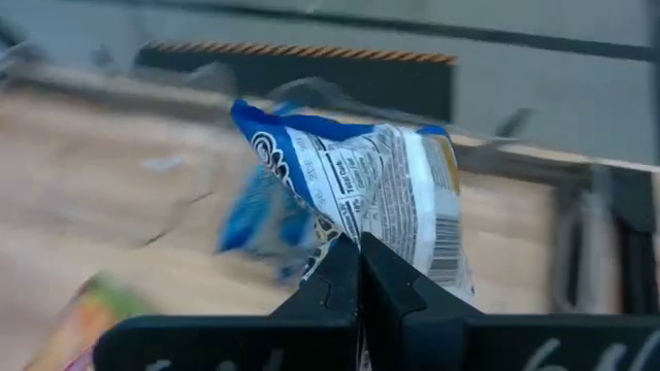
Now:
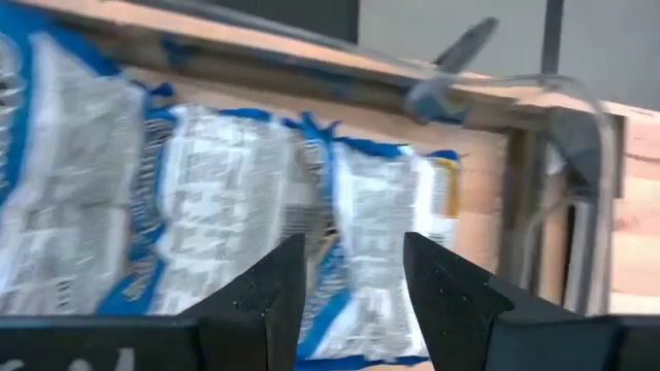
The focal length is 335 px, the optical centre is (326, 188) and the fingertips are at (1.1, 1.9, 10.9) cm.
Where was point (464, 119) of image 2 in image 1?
[514, 173]
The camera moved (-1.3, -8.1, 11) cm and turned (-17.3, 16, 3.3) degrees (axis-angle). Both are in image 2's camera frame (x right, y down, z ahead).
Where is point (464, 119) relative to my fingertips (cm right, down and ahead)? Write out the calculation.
In image 1: (514, 173)
Lens distortion: small
Without the rotation = (514, 173) rotated by (17.3, -16, -3.3) degrees = (408, 66)
Shift in x = 408 - 464 = -56 px
Pixels from centre = 408 - 326 = 82 px
Depth = (focal length · move right - pixels from centre · move ahead) / shift = (335 · (-1.3) - 82 · 11) / (-56) = (-435.5 - 902) / (-56) = -1337.5 / (-56) = 23.9 cm
Right of the camera = (x - centre x) · depth / focal length = (464 - 326) · 23.9 / 335 = 9.8 cm
Down from the camera = (y - centre y) · depth / focal length = (119 - 188) · 23.9 / 335 = -4.9 cm
Offset = (right, down, depth) - fingertips = (9.8, -4.9, 23.9) - (1.1, 1.9, 10.9) = (8.7, -6.8, 13.0) cm
Is that point where the fingertips would close? no
